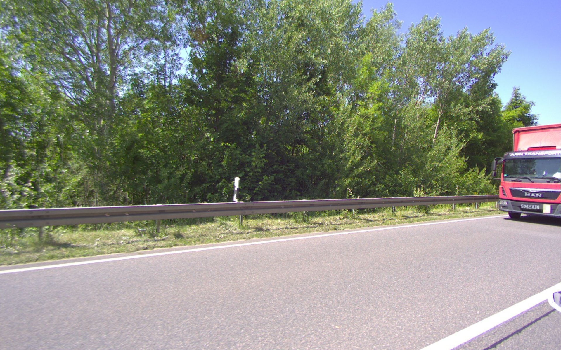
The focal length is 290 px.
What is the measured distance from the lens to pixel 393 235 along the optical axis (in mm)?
7243

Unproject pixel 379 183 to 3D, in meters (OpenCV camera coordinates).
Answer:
(4.57, 0.30, 13.57)

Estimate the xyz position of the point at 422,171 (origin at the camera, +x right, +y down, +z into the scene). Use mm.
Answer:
(7766, -277, 16028)

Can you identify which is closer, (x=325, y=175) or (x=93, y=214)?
(x=93, y=214)

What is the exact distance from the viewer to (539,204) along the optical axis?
10853 mm

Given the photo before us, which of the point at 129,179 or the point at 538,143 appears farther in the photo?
the point at 538,143

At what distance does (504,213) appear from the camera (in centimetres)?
1222

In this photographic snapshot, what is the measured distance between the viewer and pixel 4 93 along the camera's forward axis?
12867mm

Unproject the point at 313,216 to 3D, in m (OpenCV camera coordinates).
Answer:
(1.00, 1.21, 9.19)

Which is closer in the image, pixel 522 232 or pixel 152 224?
pixel 152 224

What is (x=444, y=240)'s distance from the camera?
686 cm

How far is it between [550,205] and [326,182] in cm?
831

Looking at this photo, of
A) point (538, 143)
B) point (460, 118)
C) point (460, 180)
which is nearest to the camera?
point (538, 143)

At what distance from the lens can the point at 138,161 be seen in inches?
364

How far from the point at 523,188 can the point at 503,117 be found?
15979 millimetres

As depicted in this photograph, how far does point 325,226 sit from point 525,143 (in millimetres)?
9994

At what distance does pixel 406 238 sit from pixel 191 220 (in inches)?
224

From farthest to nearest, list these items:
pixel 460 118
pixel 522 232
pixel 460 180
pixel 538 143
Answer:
pixel 460 118 → pixel 460 180 → pixel 538 143 → pixel 522 232

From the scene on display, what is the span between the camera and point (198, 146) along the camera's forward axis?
10.0 meters

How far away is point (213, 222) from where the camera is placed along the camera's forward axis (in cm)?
741

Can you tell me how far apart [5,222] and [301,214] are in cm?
626

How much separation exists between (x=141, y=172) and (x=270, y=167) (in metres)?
4.55

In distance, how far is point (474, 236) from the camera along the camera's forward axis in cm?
723
